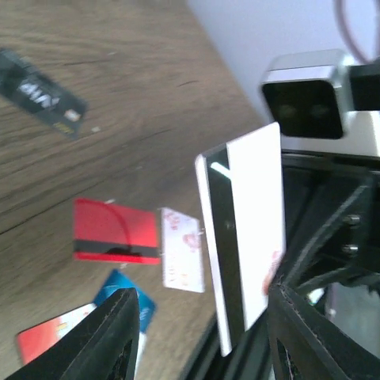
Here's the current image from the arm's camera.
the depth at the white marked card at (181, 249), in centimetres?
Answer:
I'd say 33.1 centimetres.
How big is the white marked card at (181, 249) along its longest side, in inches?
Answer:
It's about 3.4 inches long.
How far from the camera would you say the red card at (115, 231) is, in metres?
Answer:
Maybe 0.279 metres.
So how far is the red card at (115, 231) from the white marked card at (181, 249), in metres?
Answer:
Estimated: 0.080 metres.
